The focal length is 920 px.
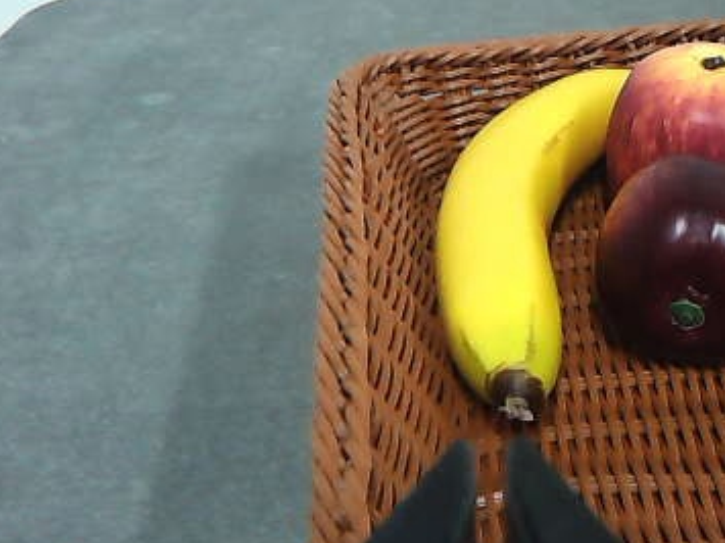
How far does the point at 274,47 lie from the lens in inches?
23.18

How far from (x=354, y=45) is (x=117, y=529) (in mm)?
375

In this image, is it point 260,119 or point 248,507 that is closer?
point 248,507

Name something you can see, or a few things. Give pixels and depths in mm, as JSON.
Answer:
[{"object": "yellow banana", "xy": [509, 243], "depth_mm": 287}, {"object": "dark maroon fruit", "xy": [697, 260], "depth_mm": 259}, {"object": "red-orange apple", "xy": [705, 109], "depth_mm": 301}]

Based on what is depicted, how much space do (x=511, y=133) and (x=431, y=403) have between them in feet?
0.408

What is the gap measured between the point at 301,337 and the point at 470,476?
232 mm

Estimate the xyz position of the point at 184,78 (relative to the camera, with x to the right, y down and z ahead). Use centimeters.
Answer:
(-10.2, -11.3, 55.9)

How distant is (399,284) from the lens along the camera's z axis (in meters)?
0.284

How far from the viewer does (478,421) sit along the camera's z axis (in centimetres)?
27.5

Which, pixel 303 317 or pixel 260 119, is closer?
pixel 303 317

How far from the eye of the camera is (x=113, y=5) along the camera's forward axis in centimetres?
69.0

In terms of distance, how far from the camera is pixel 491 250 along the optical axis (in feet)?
0.933

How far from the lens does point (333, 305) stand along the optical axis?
250 millimetres

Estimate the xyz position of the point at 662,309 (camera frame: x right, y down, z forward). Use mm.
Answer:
(89, 11, 268)

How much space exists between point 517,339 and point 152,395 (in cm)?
13.4

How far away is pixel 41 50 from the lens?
623 millimetres

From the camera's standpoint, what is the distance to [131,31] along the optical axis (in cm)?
63.9

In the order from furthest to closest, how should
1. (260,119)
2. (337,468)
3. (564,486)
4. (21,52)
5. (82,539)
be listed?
(21,52) → (260,119) → (82,539) → (337,468) → (564,486)
